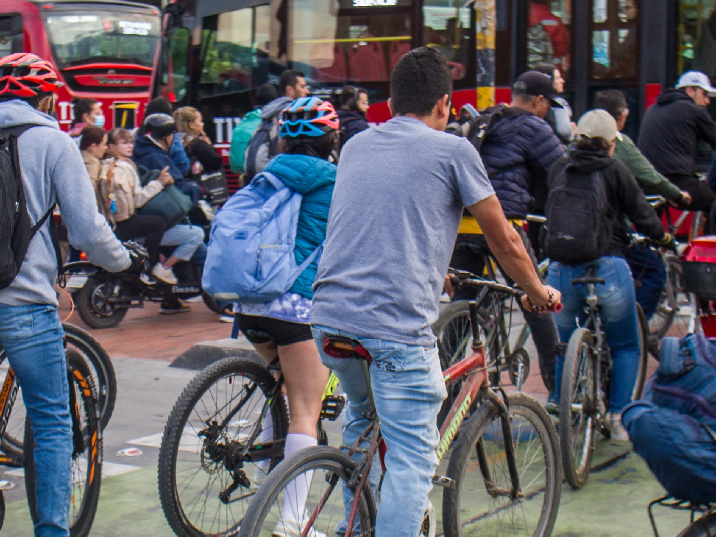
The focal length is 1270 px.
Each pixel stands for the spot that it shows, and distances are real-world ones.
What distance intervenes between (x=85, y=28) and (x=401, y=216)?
1802 cm

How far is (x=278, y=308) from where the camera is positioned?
475 centimetres

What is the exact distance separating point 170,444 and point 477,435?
1.17 meters

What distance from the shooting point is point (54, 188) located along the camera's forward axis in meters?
4.53

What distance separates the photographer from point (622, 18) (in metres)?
13.4

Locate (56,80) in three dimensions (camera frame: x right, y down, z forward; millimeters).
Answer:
(-1154, -719, 4835)

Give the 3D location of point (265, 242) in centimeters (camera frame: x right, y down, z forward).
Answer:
(-34, -10, 469)

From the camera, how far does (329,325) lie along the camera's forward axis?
3918 millimetres

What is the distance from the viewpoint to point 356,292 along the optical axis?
3869 millimetres

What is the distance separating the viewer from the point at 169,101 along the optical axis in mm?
14883

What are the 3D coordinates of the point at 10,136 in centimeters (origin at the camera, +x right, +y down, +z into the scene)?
(-123, -47, 446)

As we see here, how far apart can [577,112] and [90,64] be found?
32.5 feet

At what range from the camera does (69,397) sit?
4749 millimetres

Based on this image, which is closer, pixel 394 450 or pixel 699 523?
pixel 699 523

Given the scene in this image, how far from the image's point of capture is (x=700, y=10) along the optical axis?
42.9 ft

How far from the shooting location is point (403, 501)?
12.6ft

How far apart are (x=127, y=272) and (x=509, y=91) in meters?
5.31

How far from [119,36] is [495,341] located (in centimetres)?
1660

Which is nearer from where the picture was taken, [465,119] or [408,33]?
[465,119]

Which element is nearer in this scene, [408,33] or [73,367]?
[73,367]

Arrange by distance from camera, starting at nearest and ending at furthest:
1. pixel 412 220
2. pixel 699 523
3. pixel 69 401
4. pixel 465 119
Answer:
pixel 699 523, pixel 412 220, pixel 69 401, pixel 465 119

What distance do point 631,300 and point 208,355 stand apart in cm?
365

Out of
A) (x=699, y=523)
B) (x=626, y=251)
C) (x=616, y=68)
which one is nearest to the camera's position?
(x=699, y=523)
